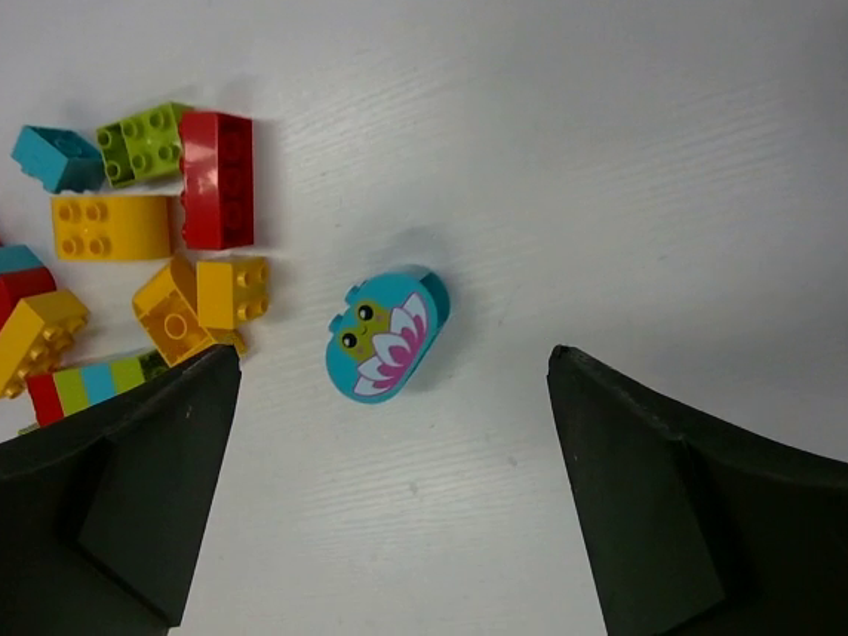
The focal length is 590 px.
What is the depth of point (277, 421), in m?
0.308
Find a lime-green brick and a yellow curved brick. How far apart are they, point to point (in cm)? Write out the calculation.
Lime-green brick: pixel (150, 132), depth ≈ 28.2 cm
Yellow curved brick: pixel (94, 227), depth ≈ 27.7 cm
Offset in the image plane ≈ 5.3 cm
Depth offset = 28.2 − 27.7 = 0.5 cm
Straight-line distance = √(offset in the image plane² + depth offset²) = √(5.3² + 0.5²) = 5.3 cm
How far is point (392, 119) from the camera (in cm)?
26.9
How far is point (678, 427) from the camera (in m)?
0.089
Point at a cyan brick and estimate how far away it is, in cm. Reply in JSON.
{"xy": [58, 157], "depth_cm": 28.5}
